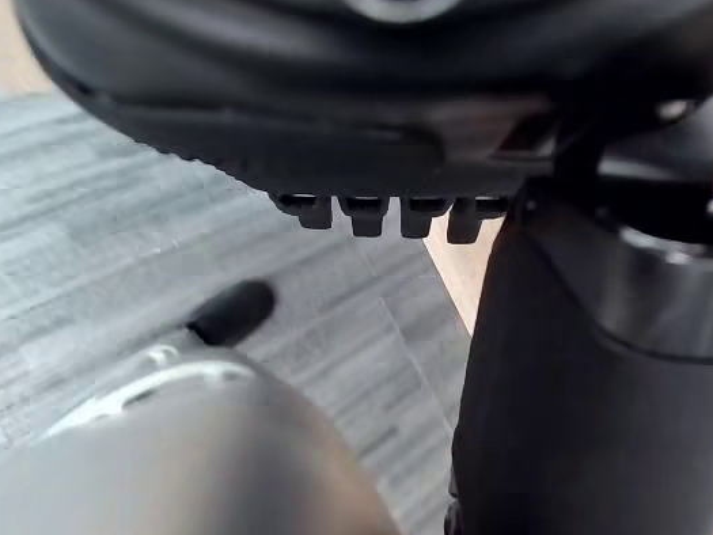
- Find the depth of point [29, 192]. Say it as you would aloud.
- Four hundred ninety-seven millimetres
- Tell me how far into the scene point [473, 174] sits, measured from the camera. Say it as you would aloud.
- Sixty millimetres
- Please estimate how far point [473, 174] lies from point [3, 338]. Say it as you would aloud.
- Five hundred eighty-nine millimetres
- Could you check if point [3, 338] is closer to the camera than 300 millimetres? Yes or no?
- No
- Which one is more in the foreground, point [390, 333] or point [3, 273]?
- Point [3, 273]
